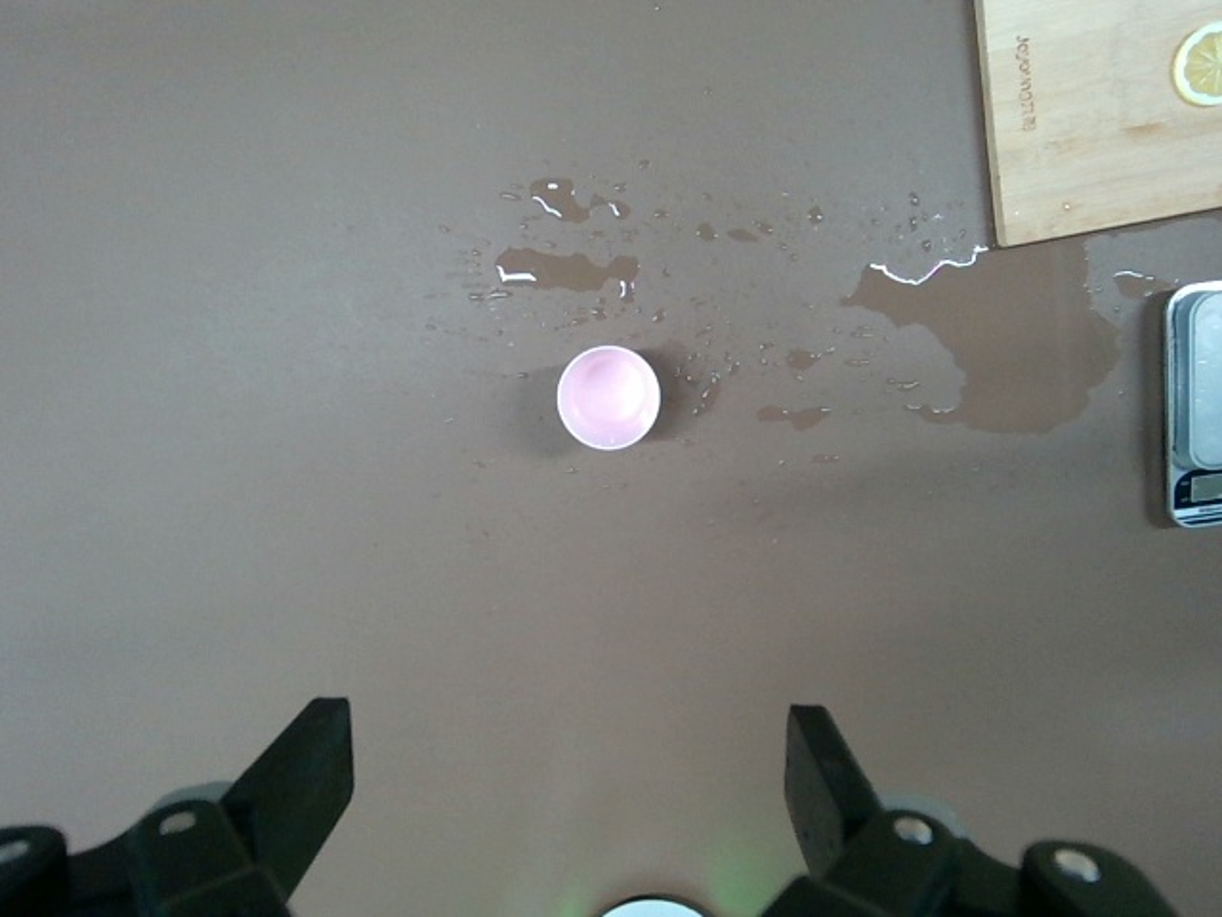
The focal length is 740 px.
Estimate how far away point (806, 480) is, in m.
0.643
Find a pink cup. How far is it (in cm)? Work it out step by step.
Position in the image: (608, 396)
Opposite edges: (609, 346), (609, 449)
Size in pixels = 449 - 346 = 103 px
Real size ≈ 8.1 cm
Depth = focal length * real size / size in pixels = 740 * 8.1 / 103 = 58.2 cm
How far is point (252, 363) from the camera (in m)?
0.632
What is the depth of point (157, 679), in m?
0.687
